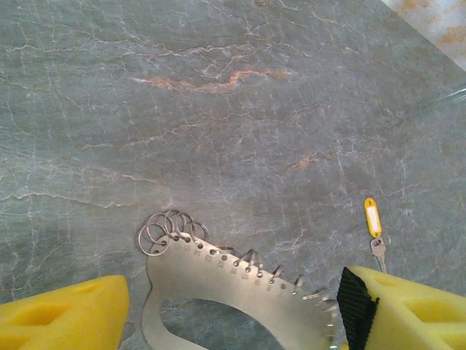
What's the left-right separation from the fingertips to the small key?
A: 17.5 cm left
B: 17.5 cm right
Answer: B
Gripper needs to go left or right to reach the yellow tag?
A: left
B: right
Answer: B
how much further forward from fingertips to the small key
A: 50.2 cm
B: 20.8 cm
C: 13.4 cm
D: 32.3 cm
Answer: B
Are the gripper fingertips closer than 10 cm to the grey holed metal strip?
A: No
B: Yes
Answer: A
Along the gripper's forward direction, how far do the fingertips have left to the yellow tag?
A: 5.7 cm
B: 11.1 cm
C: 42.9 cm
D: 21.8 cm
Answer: D
